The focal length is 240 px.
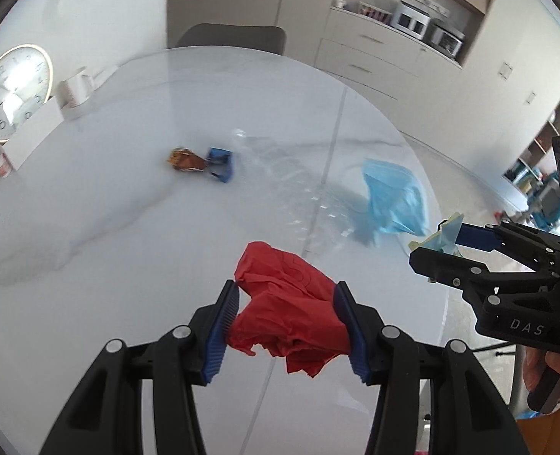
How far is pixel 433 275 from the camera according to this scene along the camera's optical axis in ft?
0.413

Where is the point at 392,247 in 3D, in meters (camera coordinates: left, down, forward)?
(-0.164, 0.028, 0.315)

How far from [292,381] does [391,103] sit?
7.352 feet

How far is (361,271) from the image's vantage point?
0.941 ft

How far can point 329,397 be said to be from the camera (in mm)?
201

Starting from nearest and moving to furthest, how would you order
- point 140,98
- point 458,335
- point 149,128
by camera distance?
point 149,128
point 140,98
point 458,335

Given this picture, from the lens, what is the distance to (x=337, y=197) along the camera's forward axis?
13.66 inches

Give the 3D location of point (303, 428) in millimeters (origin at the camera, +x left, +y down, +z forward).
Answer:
(-24, 209, 178)

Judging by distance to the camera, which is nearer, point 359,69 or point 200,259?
point 200,259

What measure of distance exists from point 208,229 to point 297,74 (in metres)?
0.568

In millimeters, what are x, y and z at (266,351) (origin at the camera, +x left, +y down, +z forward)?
(15, 128, 220)

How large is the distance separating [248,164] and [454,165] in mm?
2556

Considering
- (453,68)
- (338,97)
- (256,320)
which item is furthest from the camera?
(453,68)

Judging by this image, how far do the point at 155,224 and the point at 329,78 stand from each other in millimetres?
653

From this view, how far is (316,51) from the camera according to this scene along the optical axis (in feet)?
5.137

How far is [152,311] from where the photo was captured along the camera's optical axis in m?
0.219

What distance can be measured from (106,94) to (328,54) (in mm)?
1790

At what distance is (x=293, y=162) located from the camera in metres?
0.371

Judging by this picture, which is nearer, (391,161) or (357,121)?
(391,161)

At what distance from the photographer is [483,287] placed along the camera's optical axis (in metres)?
0.089

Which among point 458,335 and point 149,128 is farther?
point 458,335

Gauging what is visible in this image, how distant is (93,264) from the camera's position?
22.9 centimetres

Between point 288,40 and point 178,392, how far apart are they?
86.63 inches
